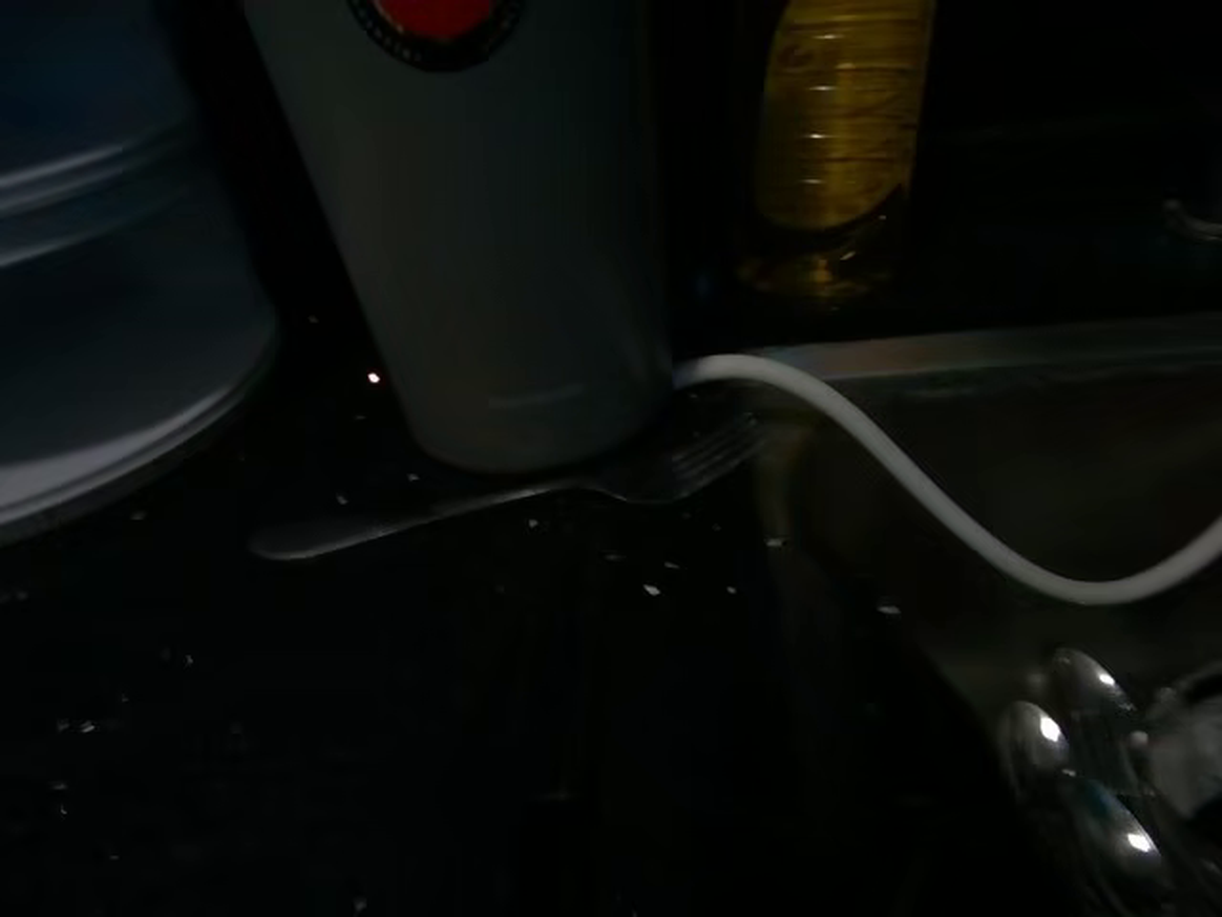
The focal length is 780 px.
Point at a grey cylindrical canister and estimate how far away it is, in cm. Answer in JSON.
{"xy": [489, 195], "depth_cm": 21.7}
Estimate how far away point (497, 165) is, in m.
0.21
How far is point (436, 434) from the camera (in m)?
0.28
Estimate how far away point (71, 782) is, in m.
0.19
